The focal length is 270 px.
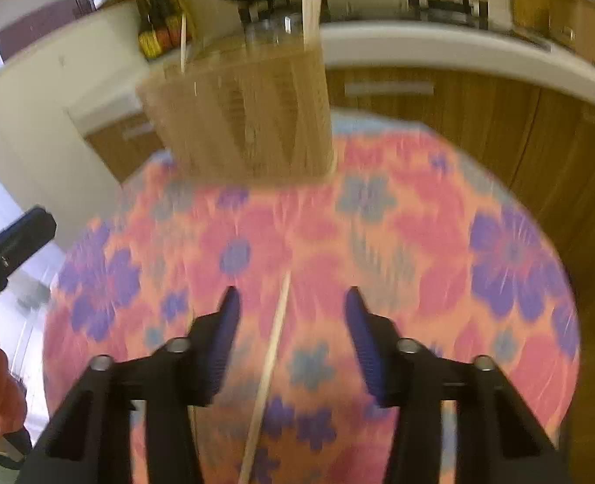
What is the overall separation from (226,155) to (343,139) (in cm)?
14.5

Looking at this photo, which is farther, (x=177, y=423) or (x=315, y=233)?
(x=315, y=233)

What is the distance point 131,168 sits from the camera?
0.587m

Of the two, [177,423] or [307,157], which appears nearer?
[177,423]

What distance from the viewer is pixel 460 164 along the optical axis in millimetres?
254

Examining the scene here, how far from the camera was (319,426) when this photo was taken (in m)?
0.150

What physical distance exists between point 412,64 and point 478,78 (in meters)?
0.123

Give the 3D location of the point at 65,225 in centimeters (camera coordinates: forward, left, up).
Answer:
(46.6, 56.0, 3.2)

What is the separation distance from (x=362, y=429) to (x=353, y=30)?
1.508ft

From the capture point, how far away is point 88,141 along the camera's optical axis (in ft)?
1.656

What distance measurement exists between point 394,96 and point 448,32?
5.95 inches

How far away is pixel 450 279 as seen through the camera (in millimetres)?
189

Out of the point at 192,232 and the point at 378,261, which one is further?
the point at 192,232

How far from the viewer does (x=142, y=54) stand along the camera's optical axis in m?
0.621

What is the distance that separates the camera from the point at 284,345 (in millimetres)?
189

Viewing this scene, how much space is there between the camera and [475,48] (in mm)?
251

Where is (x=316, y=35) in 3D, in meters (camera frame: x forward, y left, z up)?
(0.177, -0.016, 0.173)

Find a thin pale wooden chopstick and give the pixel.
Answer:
(267, 365)
